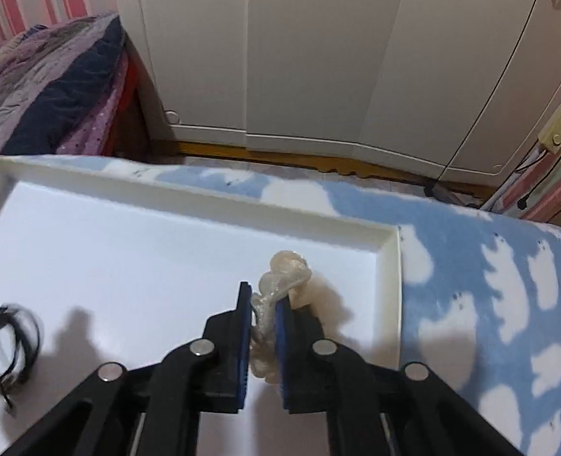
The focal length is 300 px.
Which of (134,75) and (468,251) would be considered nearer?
(468,251)

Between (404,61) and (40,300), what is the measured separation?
1.007 meters

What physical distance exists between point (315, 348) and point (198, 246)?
0.141 m

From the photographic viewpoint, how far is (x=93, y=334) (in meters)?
0.162

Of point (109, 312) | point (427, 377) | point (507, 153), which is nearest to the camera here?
point (427, 377)

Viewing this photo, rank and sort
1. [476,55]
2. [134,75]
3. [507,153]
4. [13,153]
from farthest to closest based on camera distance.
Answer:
1. [507,153]
2. [134,75]
3. [476,55]
4. [13,153]

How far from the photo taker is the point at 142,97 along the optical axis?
98.9 centimetres

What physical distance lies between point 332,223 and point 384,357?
3.60 inches

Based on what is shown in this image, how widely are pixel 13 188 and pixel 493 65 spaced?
3.882 feet

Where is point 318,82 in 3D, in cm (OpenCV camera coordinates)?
(13.0, -47.2, 89.5)

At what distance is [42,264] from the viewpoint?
0.580ft

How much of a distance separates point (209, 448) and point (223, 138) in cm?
115.6

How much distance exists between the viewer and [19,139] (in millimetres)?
490

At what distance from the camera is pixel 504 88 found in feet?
2.434

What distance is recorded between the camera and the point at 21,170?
19.0 cm

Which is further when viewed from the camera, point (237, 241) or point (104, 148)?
point (104, 148)

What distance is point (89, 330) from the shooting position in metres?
0.163

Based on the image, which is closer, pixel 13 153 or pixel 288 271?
pixel 288 271

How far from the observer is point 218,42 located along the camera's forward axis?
0.785m

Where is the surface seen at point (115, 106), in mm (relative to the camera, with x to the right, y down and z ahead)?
(-499, -368, 756)

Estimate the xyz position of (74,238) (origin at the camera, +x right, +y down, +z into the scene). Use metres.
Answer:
(-0.158, 0.010, 0.191)

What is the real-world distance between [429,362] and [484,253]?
0.370ft

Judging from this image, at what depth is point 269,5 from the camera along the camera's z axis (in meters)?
0.672
